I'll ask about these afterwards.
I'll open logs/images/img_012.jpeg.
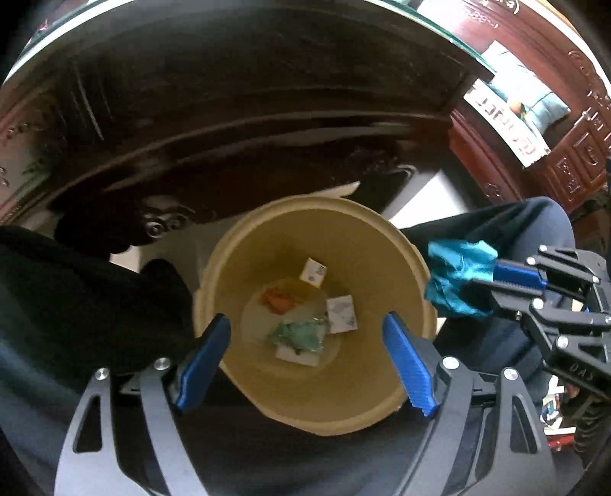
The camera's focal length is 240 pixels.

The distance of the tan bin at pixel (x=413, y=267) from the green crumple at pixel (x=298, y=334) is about 255 millimetres.
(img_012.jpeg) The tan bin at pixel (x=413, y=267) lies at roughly 298 millimetres from the camera.
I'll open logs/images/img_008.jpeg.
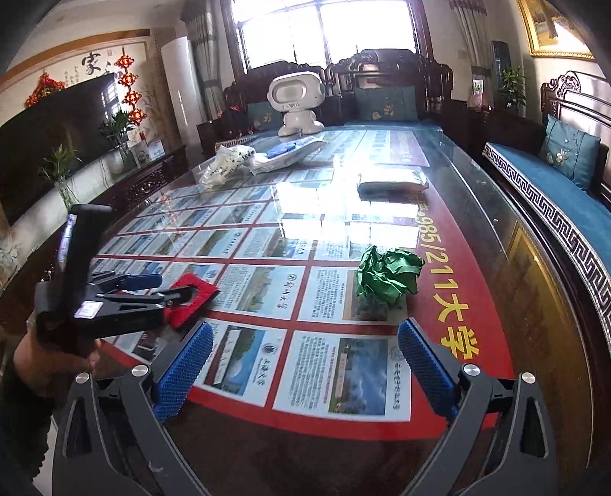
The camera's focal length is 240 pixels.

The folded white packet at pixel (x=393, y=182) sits 360 millimetres from the camera.
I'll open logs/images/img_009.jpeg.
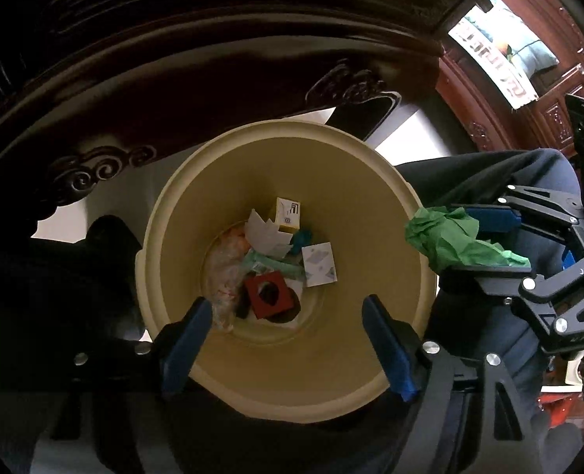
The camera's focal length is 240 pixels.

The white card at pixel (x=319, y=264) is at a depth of 421 millimetres.
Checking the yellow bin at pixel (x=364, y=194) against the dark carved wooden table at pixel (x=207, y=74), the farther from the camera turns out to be the yellow bin.
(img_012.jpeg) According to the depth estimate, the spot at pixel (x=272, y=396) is 249 millimetres from the camera.
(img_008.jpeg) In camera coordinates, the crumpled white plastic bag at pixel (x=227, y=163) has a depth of 523 millimetres.
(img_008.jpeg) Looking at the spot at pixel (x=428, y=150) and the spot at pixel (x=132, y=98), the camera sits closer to the spot at pixel (x=428, y=150).
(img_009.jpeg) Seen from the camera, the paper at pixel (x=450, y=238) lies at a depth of 106 millimetres.
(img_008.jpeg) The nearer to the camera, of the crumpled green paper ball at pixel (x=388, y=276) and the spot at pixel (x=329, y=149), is the crumpled green paper ball at pixel (x=388, y=276).
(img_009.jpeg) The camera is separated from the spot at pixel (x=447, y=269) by 101 millimetres.
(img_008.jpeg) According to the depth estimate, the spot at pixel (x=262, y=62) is 1793 millimetres from the camera.
